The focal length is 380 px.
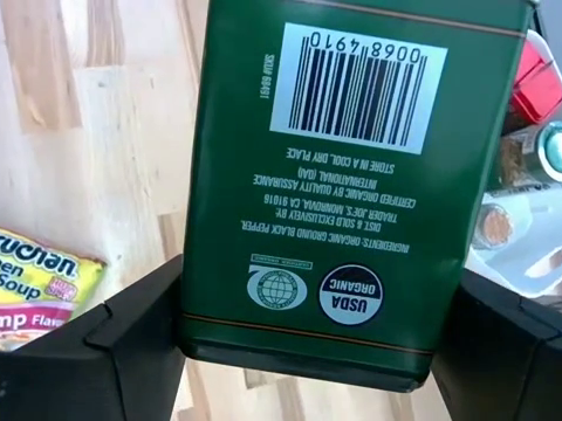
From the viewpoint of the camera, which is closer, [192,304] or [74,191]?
[192,304]

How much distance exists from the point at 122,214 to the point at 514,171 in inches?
12.05

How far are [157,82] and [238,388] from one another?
0.26 m

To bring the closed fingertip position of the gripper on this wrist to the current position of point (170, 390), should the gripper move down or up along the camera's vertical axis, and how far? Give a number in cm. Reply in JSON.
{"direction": "down", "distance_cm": 2.3}

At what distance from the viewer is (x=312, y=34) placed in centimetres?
6.8

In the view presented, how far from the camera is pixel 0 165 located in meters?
0.28

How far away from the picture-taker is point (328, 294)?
7.8cm

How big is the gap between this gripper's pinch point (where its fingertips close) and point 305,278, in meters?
0.03

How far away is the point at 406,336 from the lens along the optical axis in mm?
80

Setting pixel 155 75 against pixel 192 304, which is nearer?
pixel 192 304

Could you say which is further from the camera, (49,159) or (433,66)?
(49,159)

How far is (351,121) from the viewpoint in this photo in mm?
71

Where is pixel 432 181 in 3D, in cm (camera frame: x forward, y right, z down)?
(7.4, 2.9, -0.6)

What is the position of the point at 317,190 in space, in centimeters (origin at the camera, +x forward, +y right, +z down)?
(7.4, 0.7, -0.4)

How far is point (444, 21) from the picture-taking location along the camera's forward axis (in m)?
0.07

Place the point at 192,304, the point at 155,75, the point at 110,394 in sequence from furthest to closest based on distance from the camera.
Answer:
the point at 155,75
the point at 192,304
the point at 110,394

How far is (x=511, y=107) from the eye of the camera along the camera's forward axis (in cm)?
31.3

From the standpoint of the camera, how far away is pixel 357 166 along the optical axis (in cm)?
7.3

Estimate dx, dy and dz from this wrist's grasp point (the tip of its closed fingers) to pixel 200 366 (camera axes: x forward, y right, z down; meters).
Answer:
(0.196, -0.073, 0.108)

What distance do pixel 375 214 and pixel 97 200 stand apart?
0.27m

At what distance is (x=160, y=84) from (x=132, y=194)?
0.10m

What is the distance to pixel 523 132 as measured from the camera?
0.951ft

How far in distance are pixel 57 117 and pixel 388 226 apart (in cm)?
30.2

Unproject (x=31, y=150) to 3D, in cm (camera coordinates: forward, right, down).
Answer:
(28.5, -19.2, -4.6)

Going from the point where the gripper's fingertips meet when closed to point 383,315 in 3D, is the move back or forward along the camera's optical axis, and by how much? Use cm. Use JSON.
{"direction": "back", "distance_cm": 3.0}

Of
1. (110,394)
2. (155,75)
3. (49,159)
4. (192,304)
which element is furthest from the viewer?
(155,75)
